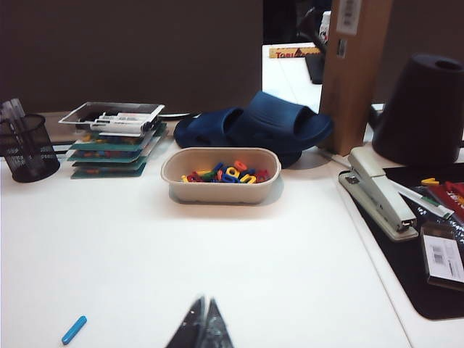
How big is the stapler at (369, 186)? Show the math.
Actual span ~ 15.3 cm
Endpoints: (348, 158), (409, 239)
Span in pixels = sqrt((409 - 348)**2 + (239 - 158)**2) = 101 px
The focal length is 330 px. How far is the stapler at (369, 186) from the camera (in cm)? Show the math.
Depth = focal length * actual span / span in pixels = 330 * 15.3 / 101 = 50.0 cm
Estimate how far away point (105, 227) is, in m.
0.496
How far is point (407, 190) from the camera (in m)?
0.518
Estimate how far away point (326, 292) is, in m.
0.383
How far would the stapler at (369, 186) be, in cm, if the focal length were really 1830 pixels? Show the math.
Depth = focal length * actual span / span in pixels = 1830 * 15.3 / 101 = 277.2 cm
